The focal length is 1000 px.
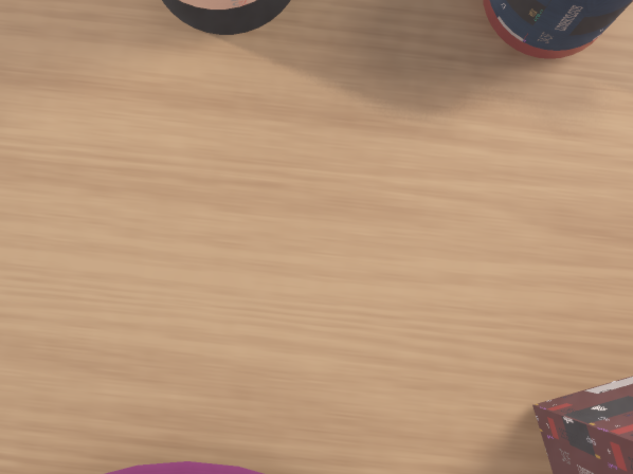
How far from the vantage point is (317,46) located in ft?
1.634

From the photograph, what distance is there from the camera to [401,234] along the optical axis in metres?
0.489

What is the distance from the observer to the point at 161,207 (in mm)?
491

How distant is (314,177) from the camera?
49.2 centimetres

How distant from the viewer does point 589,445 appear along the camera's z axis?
387 mm

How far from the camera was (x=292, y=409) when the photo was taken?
0.482 m

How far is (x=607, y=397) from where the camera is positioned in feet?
1.431

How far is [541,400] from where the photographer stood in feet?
1.579
